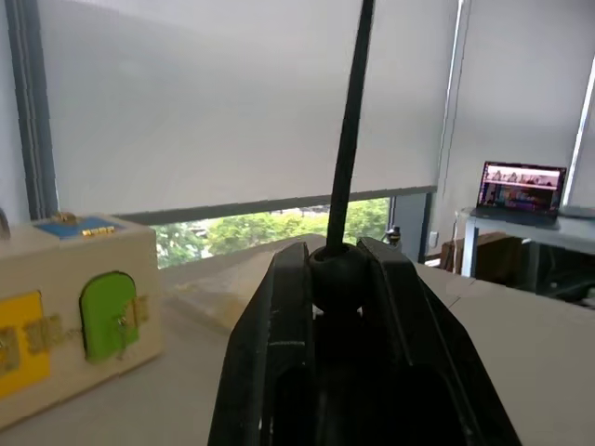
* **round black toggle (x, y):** column 337, row 273
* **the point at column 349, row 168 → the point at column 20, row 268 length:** 26.0 cm
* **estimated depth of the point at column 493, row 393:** 5.9 cm
